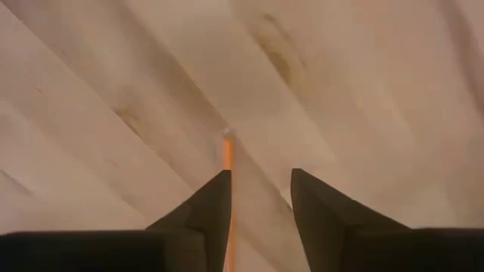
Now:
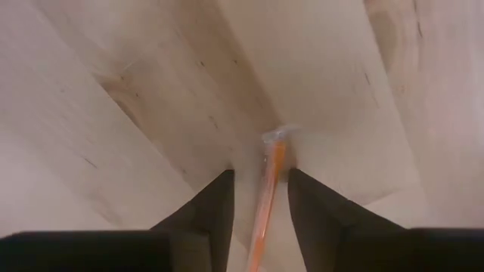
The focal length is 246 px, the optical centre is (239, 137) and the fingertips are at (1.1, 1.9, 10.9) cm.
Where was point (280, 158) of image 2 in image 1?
[230, 148]
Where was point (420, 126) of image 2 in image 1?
[322, 118]
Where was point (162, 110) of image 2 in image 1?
[153, 125]
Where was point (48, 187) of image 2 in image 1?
[88, 181]
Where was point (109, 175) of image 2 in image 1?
[125, 171]
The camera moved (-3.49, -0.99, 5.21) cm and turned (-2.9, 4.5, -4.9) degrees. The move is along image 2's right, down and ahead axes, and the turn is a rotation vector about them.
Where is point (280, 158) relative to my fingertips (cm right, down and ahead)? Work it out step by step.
In image 1: (230, 148)
Lens distortion: small
Corrected for the turn = (230, 148) rotated by (2.9, -4.5, 4.9) degrees = (210, 134)
Disparity in x = 210 - 280 = -70 px
Pixels from centre = 210 - 239 = -29 px
Depth = (focal length * move right - pixels from centre * move ahead) / disparity = (246 * (-3.49) - (-29) * 5.21) / (-70) = (-858.54 - (-151.09)) / (-70) = -707.45 / (-70) = 10.1 cm
Right of the camera = (x - centre x) * depth / focal length = (280 - 239) * 10.1 / 246 = 1.7 cm
Down from the camera = (y - centre y) * depth / focal length = (158 - 137) * 10.1 / 246 = 0.9 cm
Offset = (right, down, depth) - fingertips = (1.7, 0.9, 10.1) - (1.1, 1.9, 10.9) = (0.6, -1.0, -0.8) cm
Between the fingers? maybe
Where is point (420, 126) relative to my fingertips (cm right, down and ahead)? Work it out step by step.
In image 1: (322, 118)
Lens distortion: small
Corrected for the turn = (322, 118) rotated by (2.9, -4.5, 4.9) degrees = (303, 112)
Disparity in x = 303 - 420 = -117 px
Pixels from centre = 303 - 239 = 64 px
Depth = (focal length * move right - pixels from centre * move ahead) / disparity = (246 * (-3.49) - 64 * 5.21) / (-117) = (-858.54 - 333.44) / (-117) = -1191.98 / (-117) = 10.2 cm
Right of the camera = (x - centre x) * depth / focal length = (420 - 239) * 10.2 / 246 = 7.5 cm
Down from the camera = (y - centre y) * depth / focal length = (126 - 137) * 10.2 / 246 = -0.5 cm
Offset = (right, down, depth) - fingertips = (7.5, -0.5, 10.2) - (1.1, 1.9, 10.9) = (6.4, -2.4, -0.7) cm
Between the fingers? no
